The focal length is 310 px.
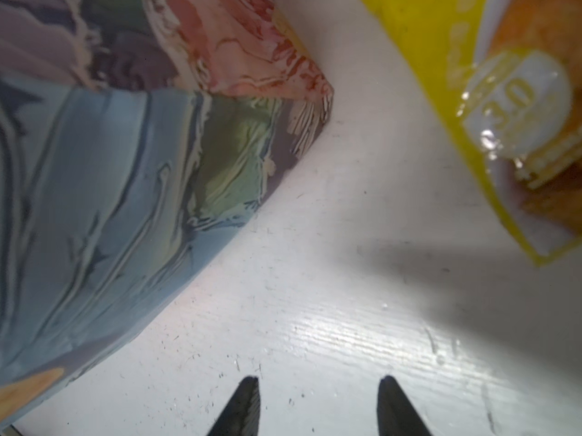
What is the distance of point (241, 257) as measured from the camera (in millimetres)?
161

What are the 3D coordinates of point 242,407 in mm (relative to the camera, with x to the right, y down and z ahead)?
(-12, 45, 80)

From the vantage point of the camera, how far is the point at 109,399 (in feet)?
0.90

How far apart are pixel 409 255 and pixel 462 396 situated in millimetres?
51

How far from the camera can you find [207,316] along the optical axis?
18.4 centimetres

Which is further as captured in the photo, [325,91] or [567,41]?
[325,91]

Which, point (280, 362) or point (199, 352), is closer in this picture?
point (280, 362)

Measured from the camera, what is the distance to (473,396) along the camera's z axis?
0.344 ft

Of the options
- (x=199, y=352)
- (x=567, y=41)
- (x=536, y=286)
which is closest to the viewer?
(x=567, y=41)

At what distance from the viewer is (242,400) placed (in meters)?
0.08

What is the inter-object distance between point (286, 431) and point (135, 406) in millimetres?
150

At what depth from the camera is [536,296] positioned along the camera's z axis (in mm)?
89

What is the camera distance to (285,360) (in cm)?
15.4

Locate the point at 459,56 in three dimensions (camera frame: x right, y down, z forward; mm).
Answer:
(38, -35, 67)

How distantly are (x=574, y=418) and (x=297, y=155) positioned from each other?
0.404 ft

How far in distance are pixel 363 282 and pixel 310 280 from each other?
0.03m

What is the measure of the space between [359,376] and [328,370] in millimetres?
15

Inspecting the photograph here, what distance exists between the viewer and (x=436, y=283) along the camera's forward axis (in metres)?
0.11

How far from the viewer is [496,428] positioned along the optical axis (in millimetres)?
102

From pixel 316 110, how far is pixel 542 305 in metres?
0.10

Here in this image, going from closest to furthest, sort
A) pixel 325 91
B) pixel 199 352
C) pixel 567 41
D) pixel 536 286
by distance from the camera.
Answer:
pixel 567 41 → pixel 536 286 → pixel 325 91 → pixel 199 352

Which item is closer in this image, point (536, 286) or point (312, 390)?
point (536, 286)

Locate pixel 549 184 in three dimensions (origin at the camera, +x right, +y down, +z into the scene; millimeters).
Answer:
(57, -7, 62)
